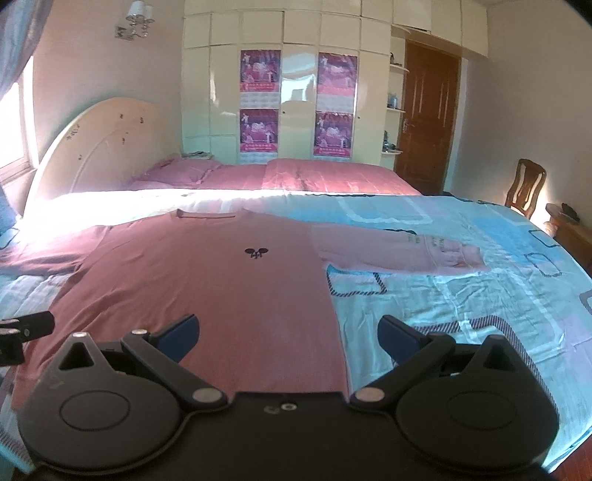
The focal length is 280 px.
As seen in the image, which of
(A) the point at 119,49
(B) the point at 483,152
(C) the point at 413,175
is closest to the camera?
(A) the point at 119,49

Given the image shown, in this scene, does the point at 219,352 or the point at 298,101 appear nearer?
the point at 219,352

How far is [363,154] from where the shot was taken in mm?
2656

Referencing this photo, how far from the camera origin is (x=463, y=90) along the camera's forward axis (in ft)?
8.50

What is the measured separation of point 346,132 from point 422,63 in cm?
145.5

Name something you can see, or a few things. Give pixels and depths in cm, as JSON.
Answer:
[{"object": "light blue patterned cover", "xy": [463, 296], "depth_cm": 40.8}, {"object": "wardrobe", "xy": [296, 93], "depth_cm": 229.4}, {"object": "pink long-sleeved sweater", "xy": [207, 289], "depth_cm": 39.6}, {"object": "wooden chair", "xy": [527, 189], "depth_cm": 192.3}]

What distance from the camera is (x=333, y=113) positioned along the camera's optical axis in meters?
2.42

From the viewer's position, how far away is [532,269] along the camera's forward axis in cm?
48.6

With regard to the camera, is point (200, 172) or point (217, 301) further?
point (200, 172)

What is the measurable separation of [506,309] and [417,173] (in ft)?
10.71

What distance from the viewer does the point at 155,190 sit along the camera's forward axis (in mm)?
756

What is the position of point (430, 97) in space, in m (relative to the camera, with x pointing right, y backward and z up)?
(1.633, -2.670, 1.926)

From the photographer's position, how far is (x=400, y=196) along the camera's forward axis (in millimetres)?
784

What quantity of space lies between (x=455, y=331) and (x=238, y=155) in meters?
2.62

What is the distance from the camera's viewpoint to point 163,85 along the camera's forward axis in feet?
5.91

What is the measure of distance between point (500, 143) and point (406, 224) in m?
2.83

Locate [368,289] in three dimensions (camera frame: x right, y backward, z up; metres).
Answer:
(0.113, -0.421, -0.053)

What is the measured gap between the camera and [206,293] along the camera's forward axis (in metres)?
0.39
